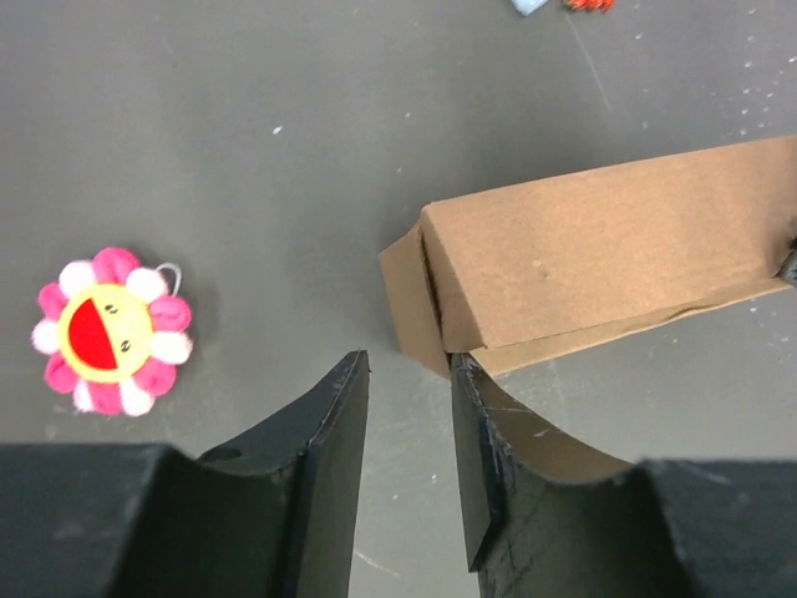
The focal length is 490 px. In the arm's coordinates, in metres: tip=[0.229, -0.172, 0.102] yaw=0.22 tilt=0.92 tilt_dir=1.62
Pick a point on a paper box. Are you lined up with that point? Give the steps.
Paper box: pixel (529, 273)
Spot straight below the gripper: (370, 344)
Gap right in the image ≈ 0.034 m
Gap up in the image ≈ 0.026 m
Image right, in the arm's axes = (cos(yaw), sin(yaw)) = (cos(0.22), sin(0.22)) = (0.976, 0.218)
Image up, in the arm's axes = (-sin(yaw), cos(yaw)) = (-0.218, 0.976)
Move = gap right · image right + gap up · image up = 0.034 · (0.976, 0.218) + 0.026 · (-0.218, 0.976) = (0.028, 0.033) m
Target = tip + move = (0.229, -0.172) + (0.028, 0.033) = (0.257, -0.139) m
Length of the move = √(0.028² + 0.033²) = 0.043 m
Lined up (within 0.02 m)? 0.043 ≥ 0.02, so no
